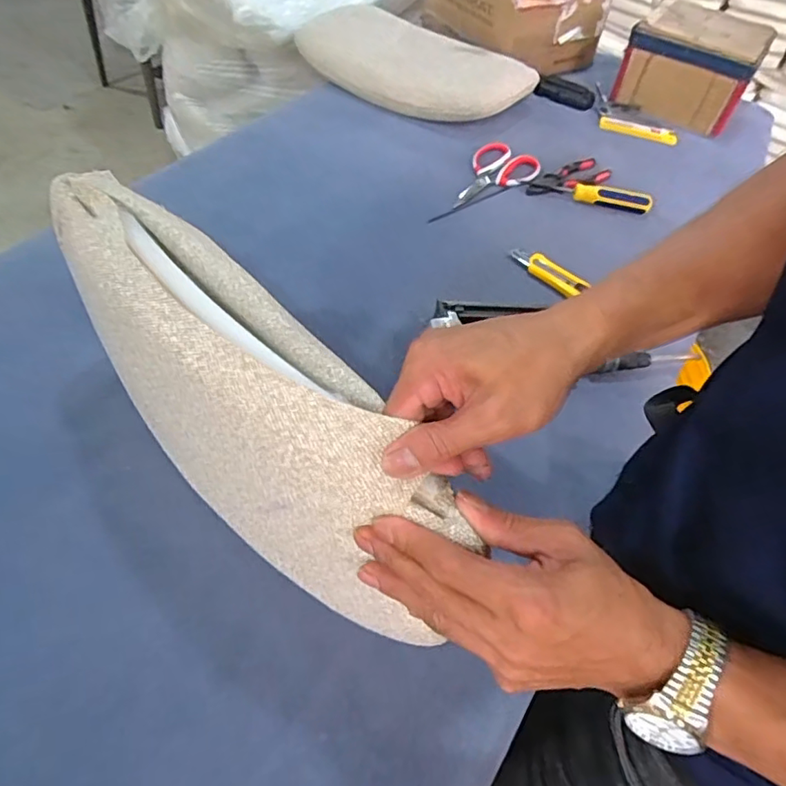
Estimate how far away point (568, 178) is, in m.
0.859
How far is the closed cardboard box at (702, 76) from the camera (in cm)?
100.7
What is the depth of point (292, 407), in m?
0.366
